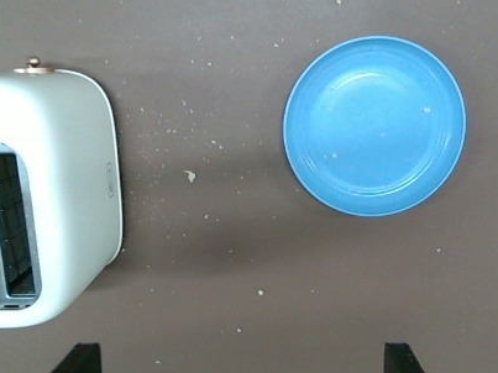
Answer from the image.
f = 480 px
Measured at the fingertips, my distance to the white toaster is 301 millimeters.
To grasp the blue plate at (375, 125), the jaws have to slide right.
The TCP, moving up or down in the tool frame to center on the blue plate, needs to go 81 millimeters up.
